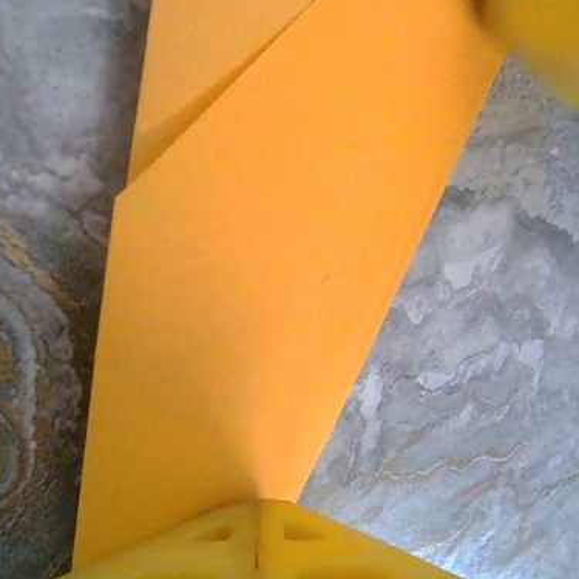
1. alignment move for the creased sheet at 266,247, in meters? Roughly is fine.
0.00 metres right; 0.05 metres up
